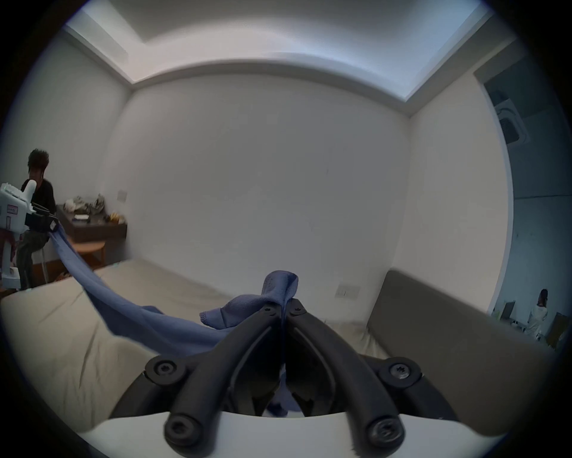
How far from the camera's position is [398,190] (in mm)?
1075

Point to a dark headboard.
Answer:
[448,326]

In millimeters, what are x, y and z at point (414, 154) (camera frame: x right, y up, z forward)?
(1024, 598, 1008)

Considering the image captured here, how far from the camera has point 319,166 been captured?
108.4 centimetres

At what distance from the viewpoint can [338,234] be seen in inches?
43.25

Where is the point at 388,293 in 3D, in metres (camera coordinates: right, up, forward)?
(0.697, -0.440, 0.967)

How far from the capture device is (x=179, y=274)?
1.145 m

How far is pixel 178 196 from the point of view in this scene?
1117mm

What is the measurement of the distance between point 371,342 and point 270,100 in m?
1.905

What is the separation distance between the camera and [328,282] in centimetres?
111.4

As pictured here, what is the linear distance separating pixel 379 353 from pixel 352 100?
1832 millimetres

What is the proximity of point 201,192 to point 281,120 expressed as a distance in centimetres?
78.5

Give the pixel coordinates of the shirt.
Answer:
(275, 289)

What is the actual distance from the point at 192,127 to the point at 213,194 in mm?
652

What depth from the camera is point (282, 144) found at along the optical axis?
1.084 metres

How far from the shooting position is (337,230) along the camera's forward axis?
1098 mm
